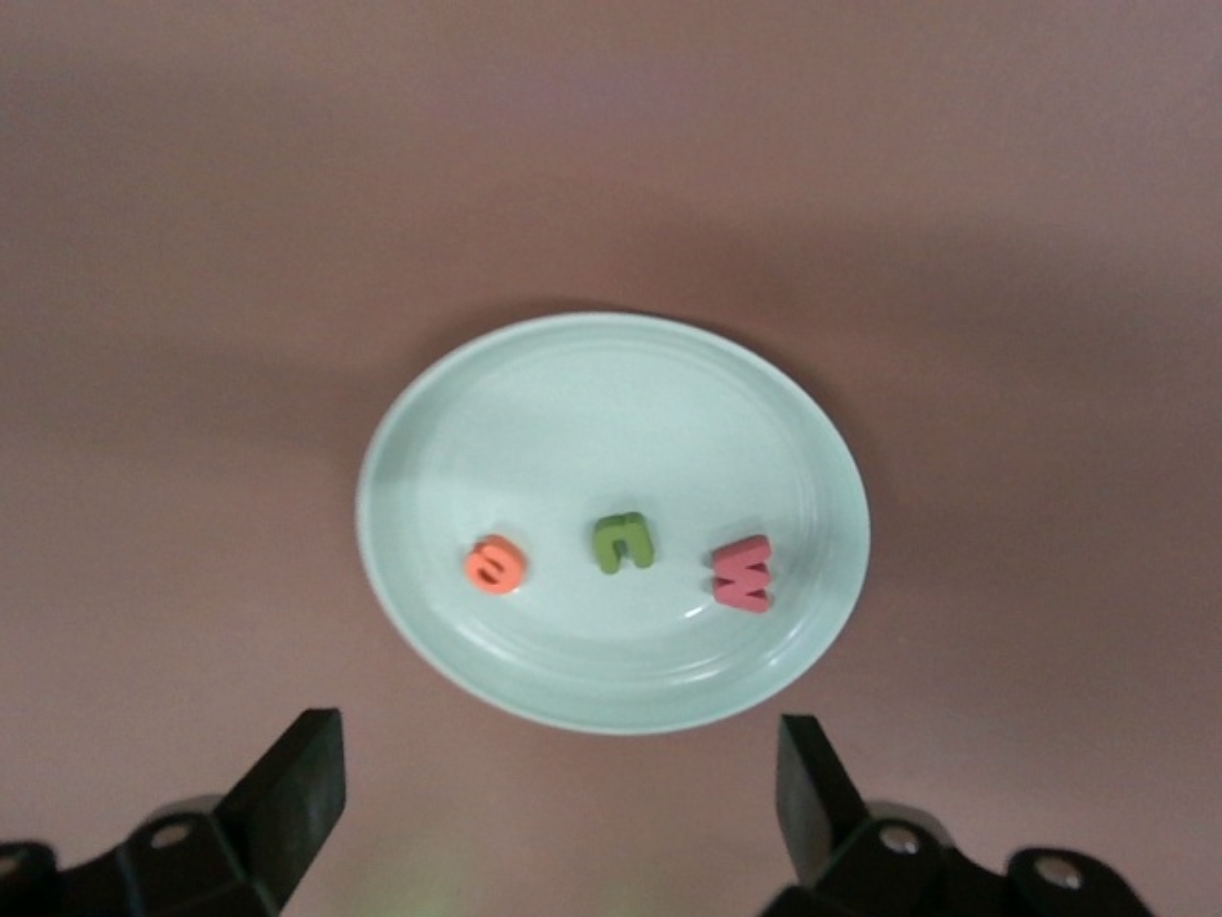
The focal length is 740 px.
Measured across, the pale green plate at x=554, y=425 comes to 7.7 inches.
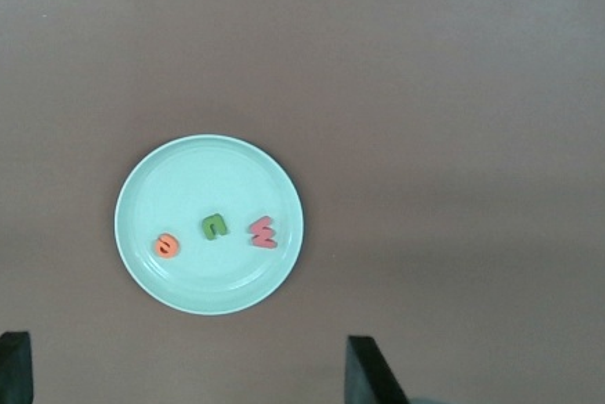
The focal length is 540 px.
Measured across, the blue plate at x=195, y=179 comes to 7.8 inches.
